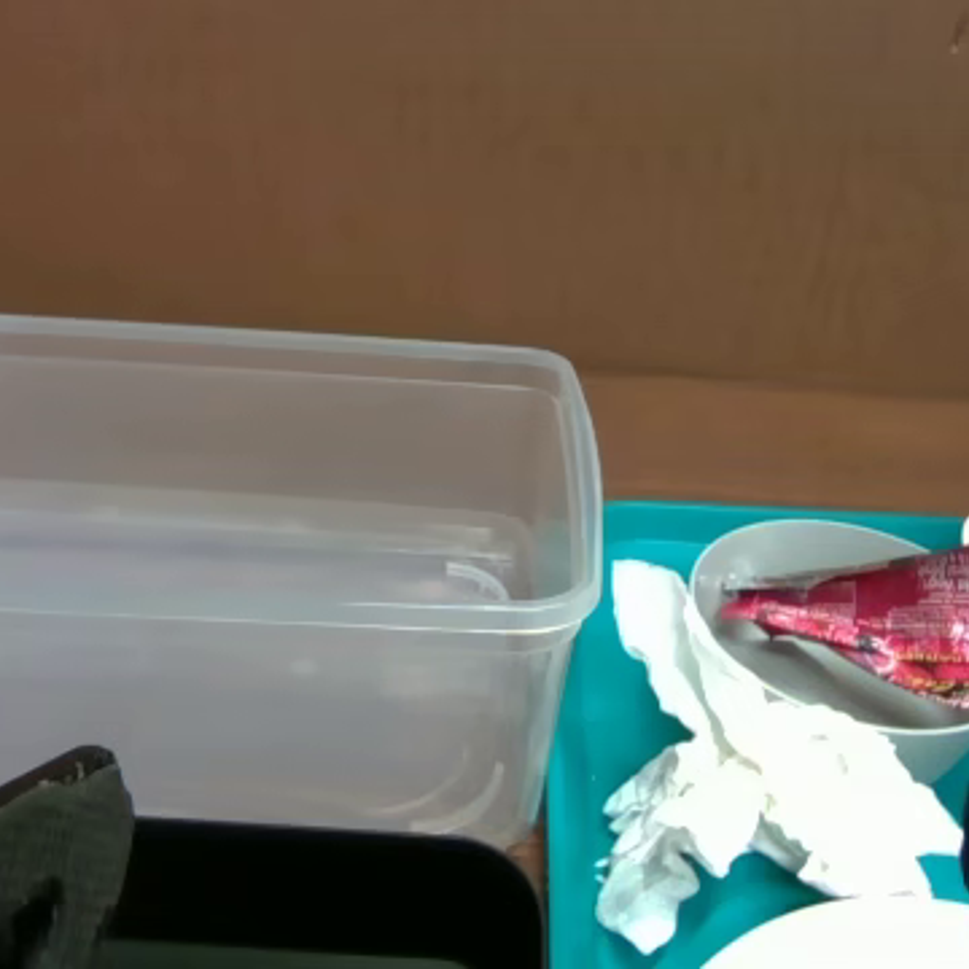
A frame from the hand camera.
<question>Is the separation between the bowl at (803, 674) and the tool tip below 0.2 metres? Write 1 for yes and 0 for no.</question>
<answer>0</answer>
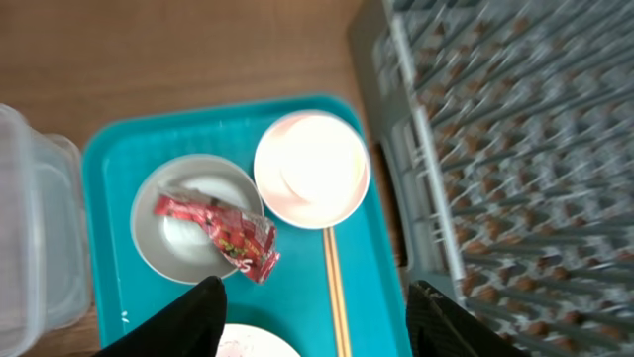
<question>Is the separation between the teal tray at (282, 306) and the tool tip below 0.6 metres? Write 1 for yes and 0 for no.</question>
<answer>1</answer>
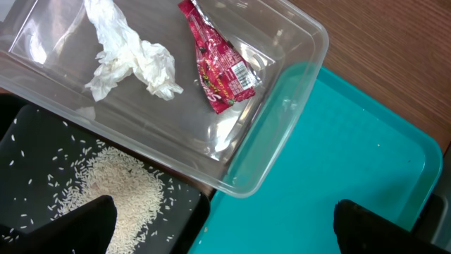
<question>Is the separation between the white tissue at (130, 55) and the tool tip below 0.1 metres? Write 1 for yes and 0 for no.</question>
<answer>0</answer>
